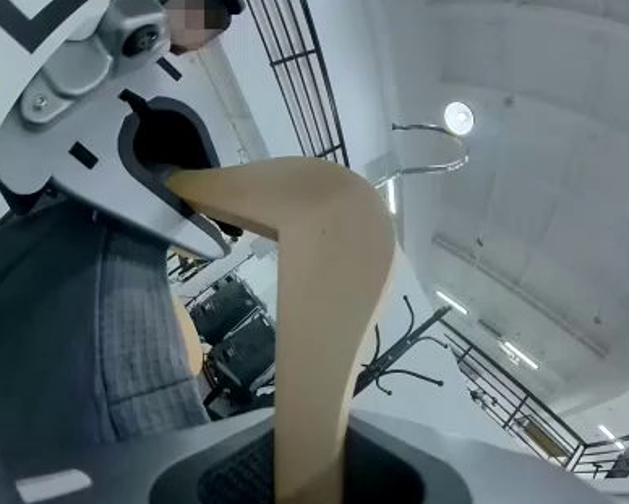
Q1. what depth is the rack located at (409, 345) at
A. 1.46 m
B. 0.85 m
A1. B

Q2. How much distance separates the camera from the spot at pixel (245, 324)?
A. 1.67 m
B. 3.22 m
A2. B

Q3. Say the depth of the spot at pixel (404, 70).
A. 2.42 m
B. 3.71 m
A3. B

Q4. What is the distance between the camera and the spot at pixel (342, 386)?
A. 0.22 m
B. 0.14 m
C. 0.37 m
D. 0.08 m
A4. D

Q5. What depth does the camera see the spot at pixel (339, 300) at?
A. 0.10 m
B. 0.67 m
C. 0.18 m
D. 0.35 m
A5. A

